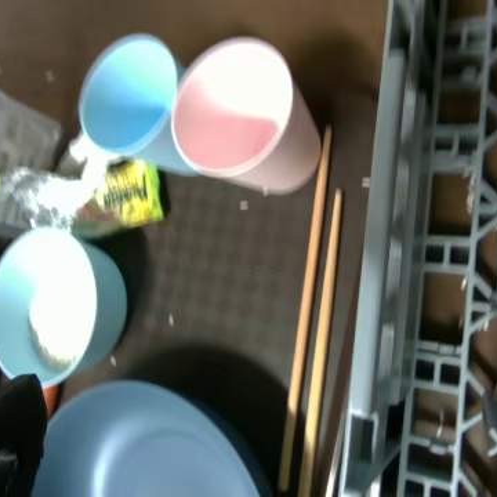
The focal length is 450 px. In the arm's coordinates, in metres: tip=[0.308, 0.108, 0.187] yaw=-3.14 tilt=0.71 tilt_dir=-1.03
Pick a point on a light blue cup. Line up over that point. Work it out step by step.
Light blue cup: pixel (50, 261)
Where the gripper would land: (376, 369)
Gap right in the image: about -0.276 m
Gap up in the image: about 0.065 m
Image right, in the arm's axes = (cos(yaw), sin(yaw)) = (cos(-3.14), sin(-3.14)) = (-1.000, -0.002)
Image up, in the arm's axes = (-sin(yaw), cos(yaw)) = (0.002, -1.000)
Move = gap right * image right + gap up * image up = -0.276 * (-1.000, -0.002) + 0.065 * (0.002, -1.000) = (0.276, -0.064) m
New position = tip + move = (0.308, 0.108) + (0.276, -0.064) = (0.584, 0.044) m
Length of the move = sqrt(0.276^2 + (-0.064)^2) = 0.283 m
Lined up to begin with (within 0.02 m)? 0.283 >= 0.02, so no
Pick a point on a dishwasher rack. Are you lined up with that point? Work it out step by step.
Dishwasher rack: pixel (479, 54)
Where the gripper would land: (376, 369)
Gap right in the image: about 0.050 m
Gap up in the image: about 0.176 m
Image right, in the arm's axes = (cos(yaw), sin(yaw)) = (cos(-3.14), sin(-3.14)) = (-1.000, -0.002)
Image up, in the arm's axes = (-sin(yaw), cos(yaw)) = (0.002, -1.000)
Move = gap right * image right + gap up * image up = 0.050 * (-1.000, -0.002) + 0.176 * (0.002, -1.000) = (-0.050, -0.176) m
New position = tip + move = (0.308, 0.108) + (-0.050, -0.176) = (0.258, -0.068) m
Length of the move = sqrt((-0.050)^2 + (-0.176)^2) = 0.183 m
Lined up (within 0.02 m)? 0.183 >= 0.02, so no
